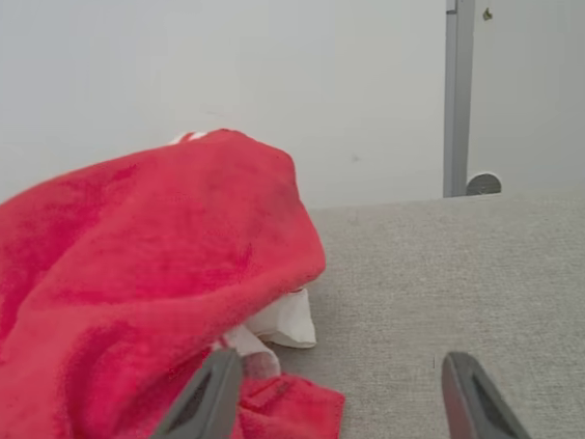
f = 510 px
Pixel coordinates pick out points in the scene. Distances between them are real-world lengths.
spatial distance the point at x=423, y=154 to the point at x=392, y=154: 3.4 cm.
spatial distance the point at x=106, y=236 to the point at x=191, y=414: 9.0 cm.
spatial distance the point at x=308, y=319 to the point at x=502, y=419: 16.2 cm.
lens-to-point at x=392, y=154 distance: 56.3 cm.
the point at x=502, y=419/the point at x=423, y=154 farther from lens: The point at x=423, y=154.
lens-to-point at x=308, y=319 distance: 23.9 cm.
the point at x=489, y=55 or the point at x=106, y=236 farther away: The point at x=489, y=55.
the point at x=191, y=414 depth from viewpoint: 8.8 cm.
